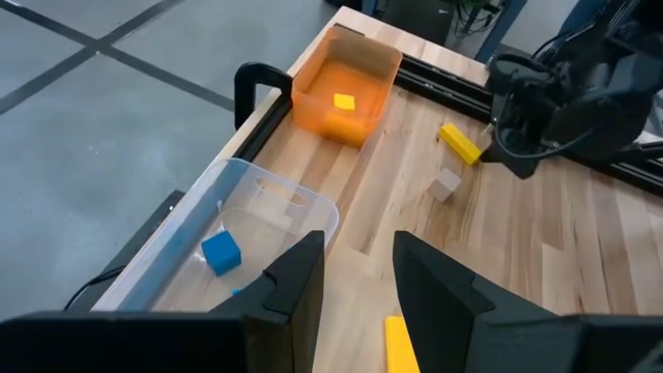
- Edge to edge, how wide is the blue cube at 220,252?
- 3.3 cm
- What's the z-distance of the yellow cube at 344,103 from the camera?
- 49.5 cm
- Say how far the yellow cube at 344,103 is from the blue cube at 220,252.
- 28.2 cm
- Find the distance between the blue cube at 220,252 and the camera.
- 32.9 cm
